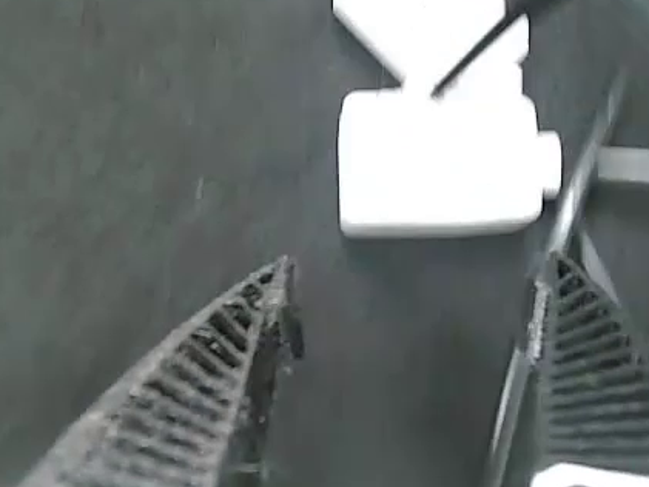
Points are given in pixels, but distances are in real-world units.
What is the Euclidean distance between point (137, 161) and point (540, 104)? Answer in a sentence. Taking depth into account, point (137, 161) and point (540, 104) are 0.110 m apart.
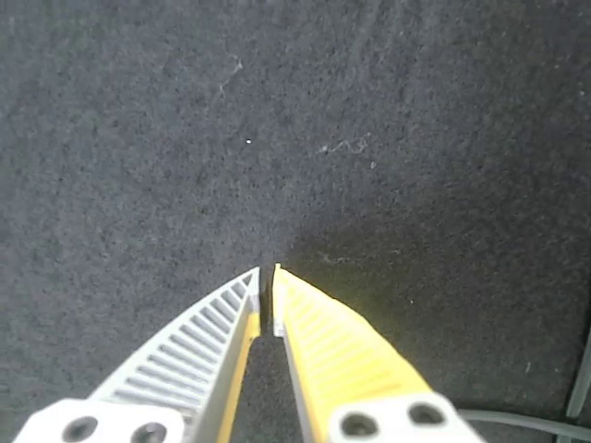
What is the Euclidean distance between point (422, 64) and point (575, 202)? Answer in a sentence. Taking depth into account, point (422, 64) and point (575, 202) are 0.065 m apart.
